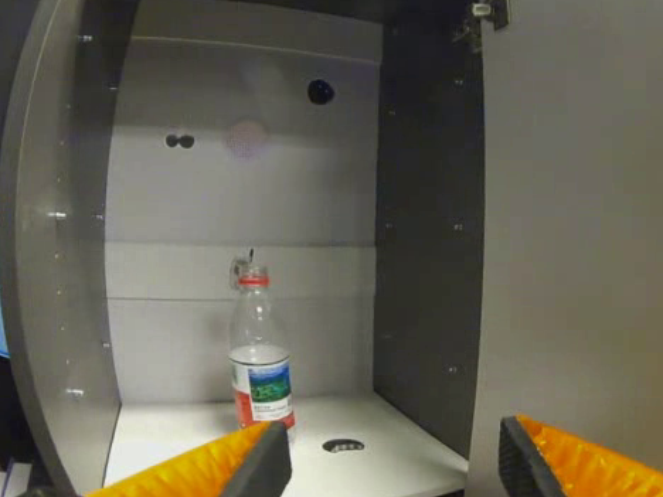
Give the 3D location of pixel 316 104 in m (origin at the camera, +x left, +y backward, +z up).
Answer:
(0.024, -0.601, 0.227)

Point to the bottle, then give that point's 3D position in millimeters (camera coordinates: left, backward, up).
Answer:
(259, 354), at (73, -440, -121)

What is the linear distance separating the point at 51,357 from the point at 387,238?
43.7 centimetres

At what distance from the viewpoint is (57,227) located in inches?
12.70

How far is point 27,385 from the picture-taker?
237mm

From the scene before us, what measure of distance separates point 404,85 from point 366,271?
0.293 metres

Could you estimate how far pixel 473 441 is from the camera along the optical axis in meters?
0.382

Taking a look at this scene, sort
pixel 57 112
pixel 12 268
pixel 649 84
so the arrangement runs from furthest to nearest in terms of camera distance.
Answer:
pixel 57 112
pixel 12 268
pixel 649 84

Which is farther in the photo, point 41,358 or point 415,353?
point 415,353

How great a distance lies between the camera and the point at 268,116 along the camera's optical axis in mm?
584

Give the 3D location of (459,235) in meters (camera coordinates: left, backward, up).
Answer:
(-0.125, -0.430, 0.013)

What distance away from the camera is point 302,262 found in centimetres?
60.9

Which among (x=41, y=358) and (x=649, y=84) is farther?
(x=41, y=358)

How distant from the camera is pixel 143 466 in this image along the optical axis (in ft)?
1.327

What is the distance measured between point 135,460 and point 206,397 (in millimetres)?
182

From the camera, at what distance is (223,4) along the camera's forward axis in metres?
0.547

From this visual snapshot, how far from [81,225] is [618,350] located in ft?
1.539

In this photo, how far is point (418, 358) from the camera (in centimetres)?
52.0
